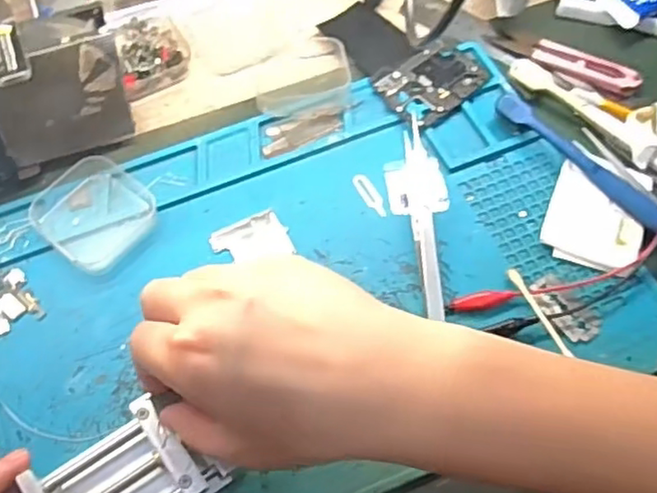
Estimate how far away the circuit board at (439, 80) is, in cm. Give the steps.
Opposite edges: (389, 109), (474, 55)
True size ≈ 6.8 cm
Apparent size = √((474 - 389)² + (109 - 55)²) = 101 px
Focal length ≈ 640 px
Depth = focal length × true size / apparent size = 640 × 6.8 / 101 = 43.1 cm
